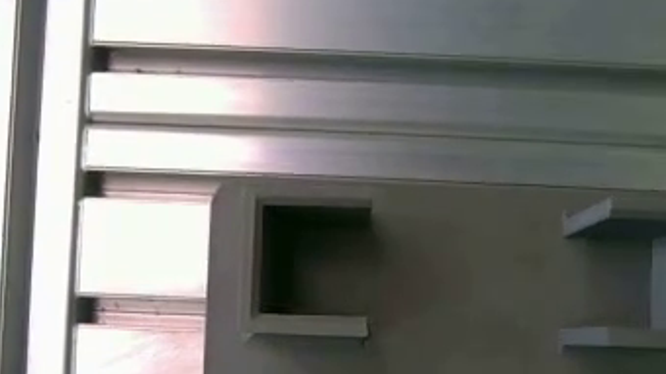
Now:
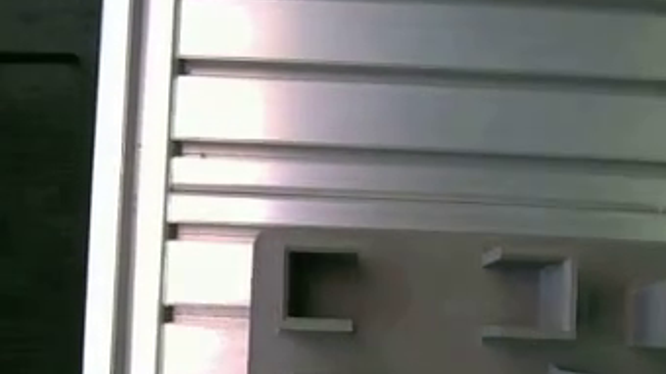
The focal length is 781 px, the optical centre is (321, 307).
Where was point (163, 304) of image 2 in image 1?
[76, 294]
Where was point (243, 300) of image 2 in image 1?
[197, 288]
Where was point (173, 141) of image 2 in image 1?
[92, 50]
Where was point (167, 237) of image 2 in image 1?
[82, 194]
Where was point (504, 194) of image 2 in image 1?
[593, 128]
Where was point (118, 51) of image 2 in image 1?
out of view
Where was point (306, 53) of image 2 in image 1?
out of view
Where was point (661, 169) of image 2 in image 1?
out of view
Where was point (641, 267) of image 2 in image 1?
out of view
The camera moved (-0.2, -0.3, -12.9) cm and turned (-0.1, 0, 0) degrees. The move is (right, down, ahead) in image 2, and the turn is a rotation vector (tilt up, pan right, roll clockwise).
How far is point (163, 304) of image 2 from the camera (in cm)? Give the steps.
Same point in image 1: (76, 294)
Lens distortion: small
Corrected for the turn = (76, 294) rotated by (0.1, 0, 0) degrees = (76, 293)
Parallax in x = 76 − 163 = -87 px
Pixels from centre = 76 − 321 = -245 px
Depth = (focal length × move right − pixels from centre × move ahead) ÷ parallax = (781 × (-0.2) − (-245) × (-12.9)) ÷ (-87) = (-156.2 − 3160.5) ÷ (-87) = -3316.7 ÷ (-87) = 38.1 cm
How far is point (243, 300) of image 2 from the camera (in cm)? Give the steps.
Same point in image 1: (197, 288)
Lens distortion: small
Corrected for the turn = (197, 288) rotated by (0.1, 0, 0) degrees = (197, 287)
Parallax in x = 197 − 243 = -46 px
Pixels from centre = 197 − 321 = -124 px
Depth = (focal length × move right − pixels from centre × move ahead) ÷ parallax = (781 × (-0.2) − (-124) × (-12.9)) ÷ (-46) = (-156.2 − 1599.6) ÷ (-46) = -1755.8 ÷ (-46) = 38.2 cm
